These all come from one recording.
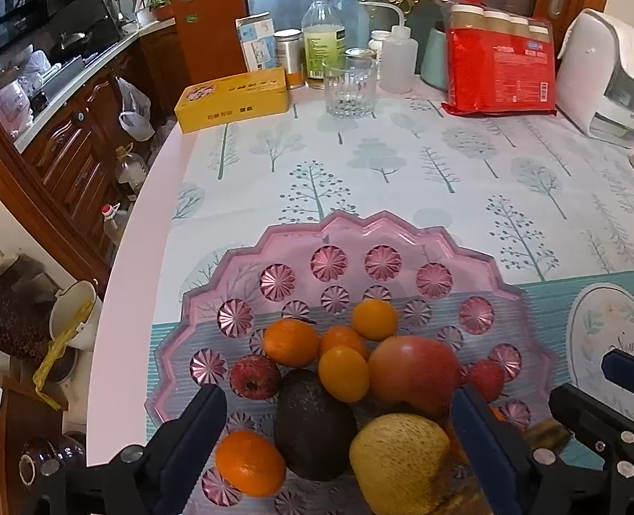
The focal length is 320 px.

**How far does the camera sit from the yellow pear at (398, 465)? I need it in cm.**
~13.6 centimetres.

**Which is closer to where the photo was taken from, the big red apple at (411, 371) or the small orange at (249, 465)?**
The small orange.

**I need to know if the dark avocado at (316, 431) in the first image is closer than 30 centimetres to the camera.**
Yes.

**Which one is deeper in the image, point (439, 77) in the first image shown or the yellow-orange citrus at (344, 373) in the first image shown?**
Point (439, 77) in the first image shown.

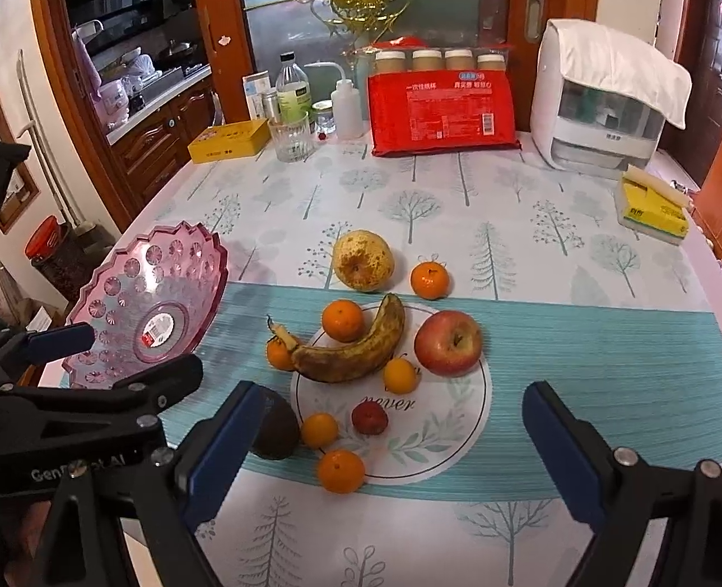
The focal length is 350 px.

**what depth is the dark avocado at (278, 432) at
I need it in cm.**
~27.1 centimetres.

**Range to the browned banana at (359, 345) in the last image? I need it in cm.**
~33.2 centimetres.

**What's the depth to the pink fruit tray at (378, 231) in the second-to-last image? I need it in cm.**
~24.7 centimetres.

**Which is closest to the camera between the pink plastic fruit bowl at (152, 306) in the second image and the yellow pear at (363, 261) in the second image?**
The yellow pear.

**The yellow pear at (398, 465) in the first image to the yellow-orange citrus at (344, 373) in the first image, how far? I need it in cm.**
~6.6 centimetres.

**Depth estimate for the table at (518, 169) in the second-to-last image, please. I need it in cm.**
~39.0 centimetres.

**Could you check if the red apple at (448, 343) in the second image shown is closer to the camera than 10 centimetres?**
No.

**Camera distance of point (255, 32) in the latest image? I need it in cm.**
~62.1 centimetres.

